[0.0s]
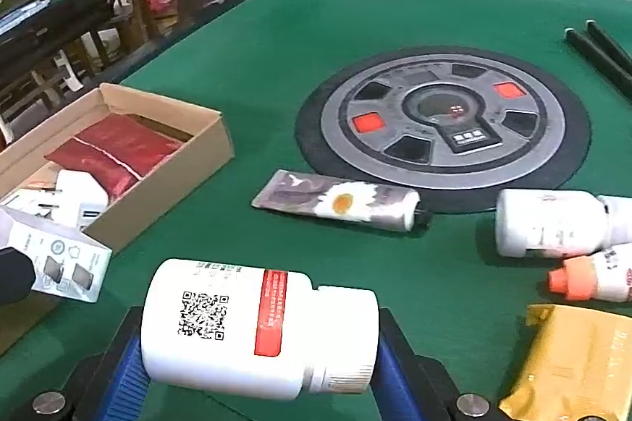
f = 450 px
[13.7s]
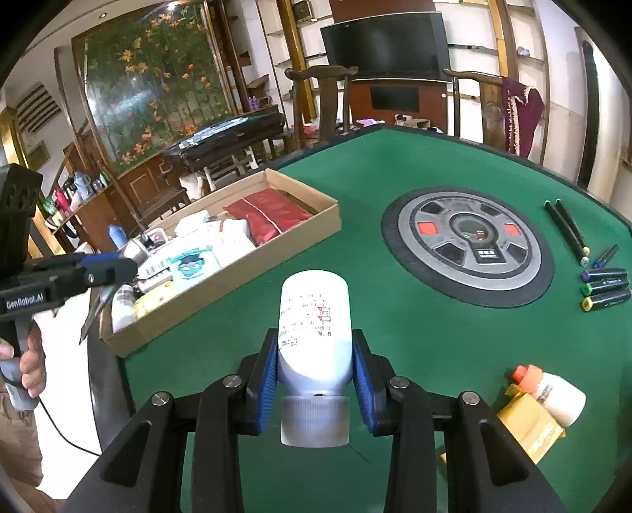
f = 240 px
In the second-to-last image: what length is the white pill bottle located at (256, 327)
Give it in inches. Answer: It's about 2.2 inches long.
